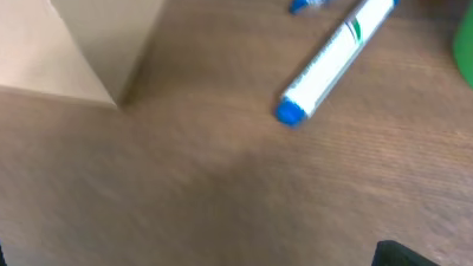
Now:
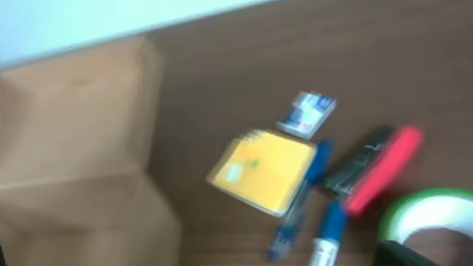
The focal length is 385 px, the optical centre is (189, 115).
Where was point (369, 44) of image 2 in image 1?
out of view
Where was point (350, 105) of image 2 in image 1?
out of view
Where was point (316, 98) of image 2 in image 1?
out of view
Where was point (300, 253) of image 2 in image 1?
[337, 10]
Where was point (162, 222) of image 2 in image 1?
out of view
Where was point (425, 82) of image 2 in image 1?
out of view
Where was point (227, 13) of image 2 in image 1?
out of view
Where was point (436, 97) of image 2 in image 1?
out of view
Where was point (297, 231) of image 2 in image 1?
out of view
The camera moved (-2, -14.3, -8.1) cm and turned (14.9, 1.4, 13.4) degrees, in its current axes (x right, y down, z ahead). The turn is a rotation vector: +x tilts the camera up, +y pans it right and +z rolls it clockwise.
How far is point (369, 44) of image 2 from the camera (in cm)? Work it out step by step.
Same point in image 1: out of view, so can't triangulate
Depth ≈ 46.6 cm
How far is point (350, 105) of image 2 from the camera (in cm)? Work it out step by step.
Same point in image 1: out of view, so can't triangulate
Depth ≈ 41.8 cm
